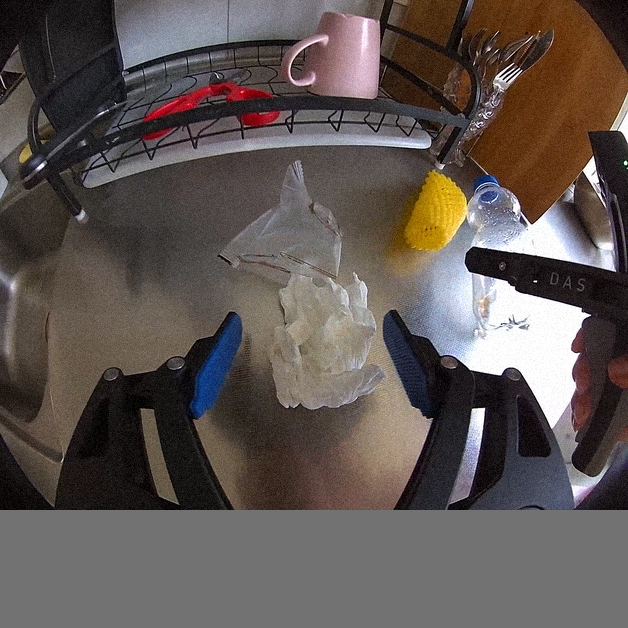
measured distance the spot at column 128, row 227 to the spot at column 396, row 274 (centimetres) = 21.7
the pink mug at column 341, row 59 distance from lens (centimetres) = 18.1
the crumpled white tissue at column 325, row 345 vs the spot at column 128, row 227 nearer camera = crumpled white tissue at column 325, row 345
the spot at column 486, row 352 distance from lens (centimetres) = 14.3
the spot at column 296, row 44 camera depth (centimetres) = 16.6
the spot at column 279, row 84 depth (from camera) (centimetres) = 22.9
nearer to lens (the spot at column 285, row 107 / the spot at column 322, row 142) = spot at column 285, row 107
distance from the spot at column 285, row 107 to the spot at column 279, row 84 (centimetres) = 13.8
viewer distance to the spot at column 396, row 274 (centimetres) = 16.8
